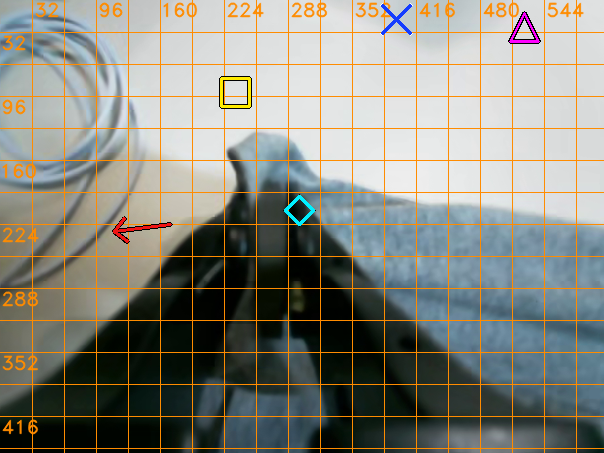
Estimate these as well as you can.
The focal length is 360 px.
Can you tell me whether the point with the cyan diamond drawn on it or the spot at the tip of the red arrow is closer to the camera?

The point with the cyan diamond drawn on it

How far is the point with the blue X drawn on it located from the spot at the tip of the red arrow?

194 millimetres

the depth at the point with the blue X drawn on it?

207 millimetres

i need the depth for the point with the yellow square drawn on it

198 millimetres

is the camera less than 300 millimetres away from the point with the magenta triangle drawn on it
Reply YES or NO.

YES

